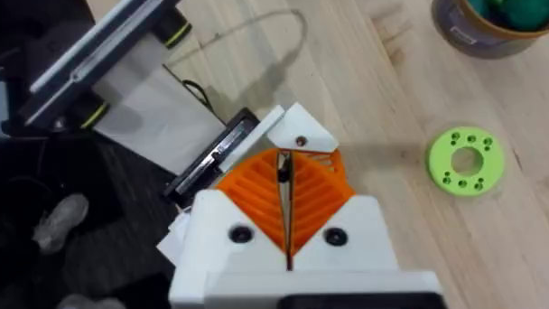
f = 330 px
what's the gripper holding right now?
it doesn't look like it's holding anything.
How do the spot at (61, 237) and the lime-green disc near (466, 161) compare, which is closer to the camera? Tell me briefly.
It looks like the lime-green disc near (466, 161) is nearer.
What distance separates the spot at (376, 131) from the camera? A rough figure will do. Tell me briefly.
It's roughly 44 cm from the lens.
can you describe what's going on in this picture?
a white gripper with orange ribbed fingers is over a light wooden tabletop. a lime-green ring with small holes lies on the right, and part of a round container with something teal in it shows at the top right. on the left there's some dark equipment at the table's edge, with a dark floor beyond it.
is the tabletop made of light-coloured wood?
yes, it looks like light wood
